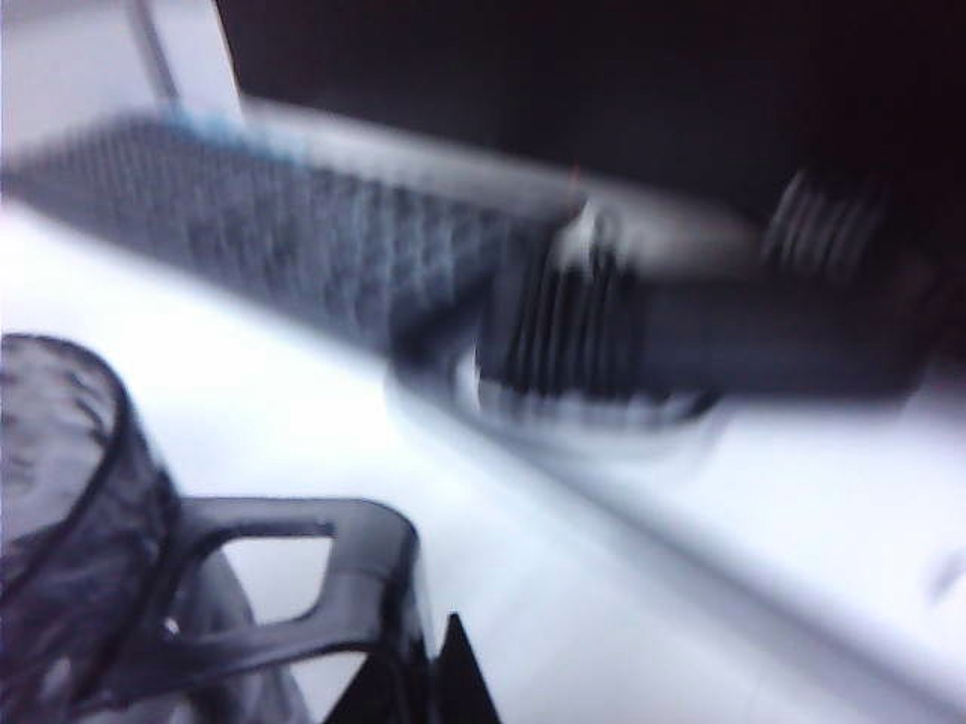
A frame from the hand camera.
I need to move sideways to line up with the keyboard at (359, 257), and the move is 6cm left.
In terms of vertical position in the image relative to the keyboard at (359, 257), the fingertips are further down.
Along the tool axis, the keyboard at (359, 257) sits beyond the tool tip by 22cm.
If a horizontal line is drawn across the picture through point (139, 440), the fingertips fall below it.
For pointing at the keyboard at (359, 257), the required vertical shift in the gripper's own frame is down.
